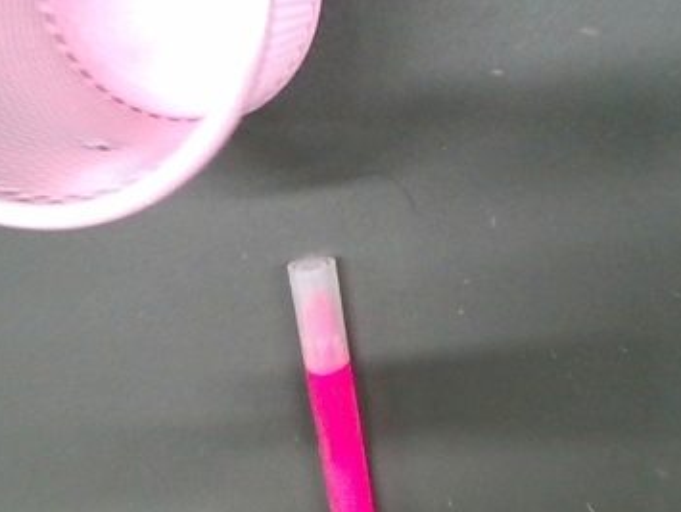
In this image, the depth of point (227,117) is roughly 13.3 centimeters.
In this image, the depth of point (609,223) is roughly 22.8 centimeters.
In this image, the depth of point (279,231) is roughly 24.0 centimeters.
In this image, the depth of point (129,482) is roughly 27.7 centimeters.
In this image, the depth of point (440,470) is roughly 26.2 centimeters.
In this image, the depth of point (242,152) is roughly 23.3 centimeters.
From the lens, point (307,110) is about 22.7 centimeters away.
